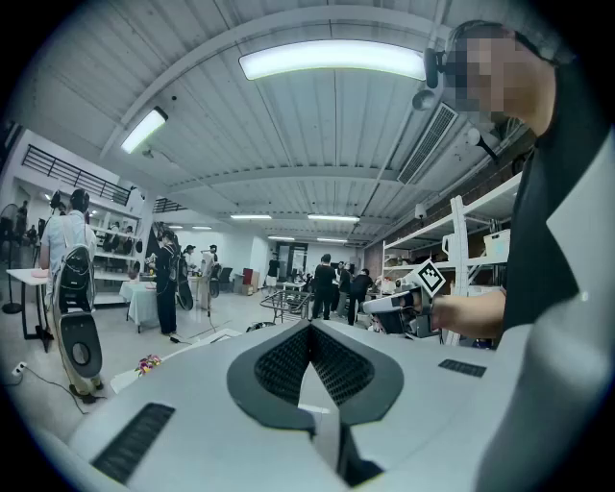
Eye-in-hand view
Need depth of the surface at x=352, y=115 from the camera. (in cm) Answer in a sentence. Seen from the camera, the surface at x=352, y=115 lies at a depth of 124.2 centimetres.
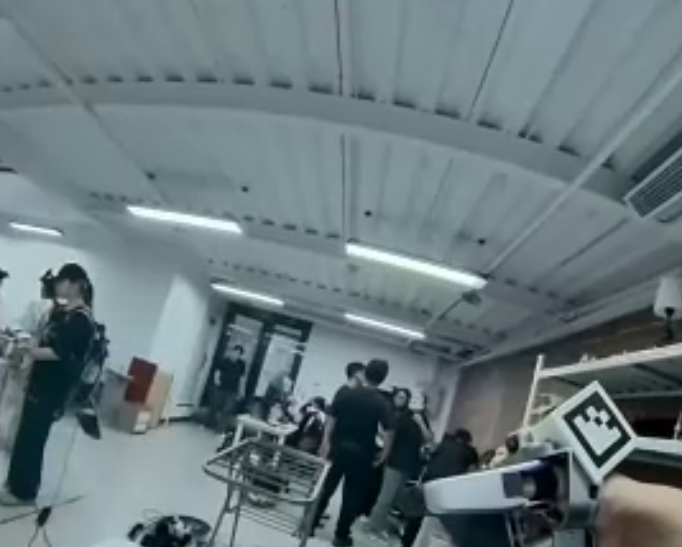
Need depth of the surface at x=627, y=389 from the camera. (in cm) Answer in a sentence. Seen from the camera, the surface at x=627, y=389 lies at a depth of 252.5 centimetres.
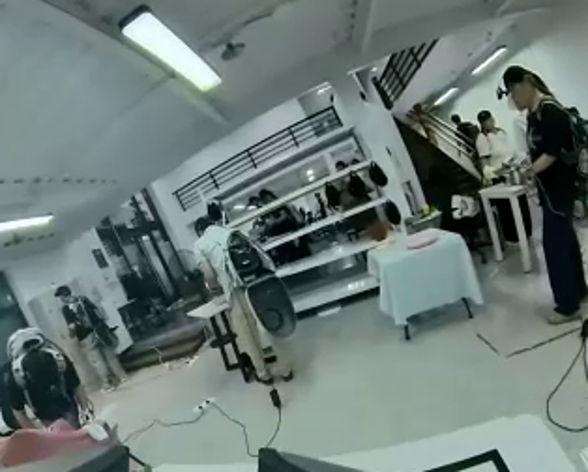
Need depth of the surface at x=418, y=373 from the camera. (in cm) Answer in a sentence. Seen from the camera, the surface at x=418, y=373 lies at a depth of 177.3 centimetres.
